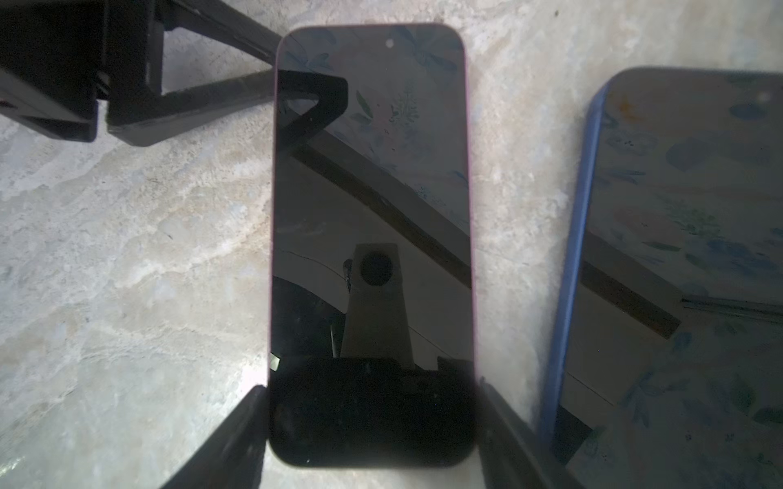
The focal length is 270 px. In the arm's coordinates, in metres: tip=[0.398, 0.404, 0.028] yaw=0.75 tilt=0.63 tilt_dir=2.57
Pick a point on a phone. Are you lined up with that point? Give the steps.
Phone: pixel (373, 398)
Where the gripper would land if lowered vertically: (367, 401)
Gap right in the picture ≈ 0.003 m
Gap up in the picture ≈ 0.003 m
Picture right, in the arm's axes = (cos(yaw), sin(yaw)) = (cos(0.75), sin(0.75)) = (0.732, 0.682)
Picture up, in the arm's axes = (-sin(yaw), cos(yaw)) = (-0.682, 0.732)
Move = gap right × picture right + gap up × picture up = 0.003 × (0.732, 0.682) + 0.003 × (-0.682, 0.732) = (0.000, 0.004) m
New position = tip + move = (0.398, 0.404) + (0.000, 0.004) = (0.398, 0.408) m
Length of the move = √(0.000² + 0.004²) = 0.004 m
Lined up (within 0.02 m)? 0.004 < 0.02, so yes
